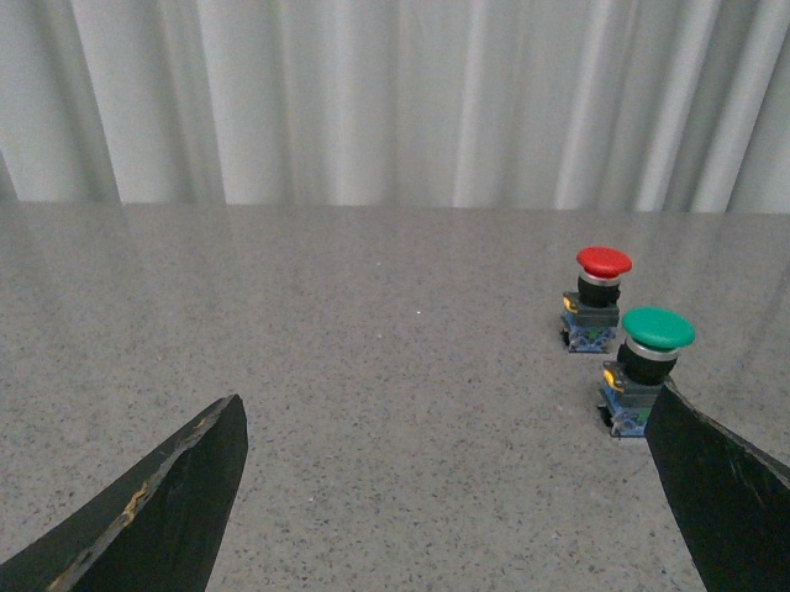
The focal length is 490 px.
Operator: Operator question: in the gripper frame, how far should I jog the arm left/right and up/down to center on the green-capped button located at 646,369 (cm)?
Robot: 13.4cm right / 10.2cm down
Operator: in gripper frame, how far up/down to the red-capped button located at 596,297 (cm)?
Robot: 10.8cm down
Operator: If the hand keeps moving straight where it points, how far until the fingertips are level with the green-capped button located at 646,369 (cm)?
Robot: 14.5cm
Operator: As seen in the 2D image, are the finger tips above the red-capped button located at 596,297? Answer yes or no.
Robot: no
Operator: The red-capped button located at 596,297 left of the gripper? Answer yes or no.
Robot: no
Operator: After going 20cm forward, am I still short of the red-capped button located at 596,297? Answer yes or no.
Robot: yes
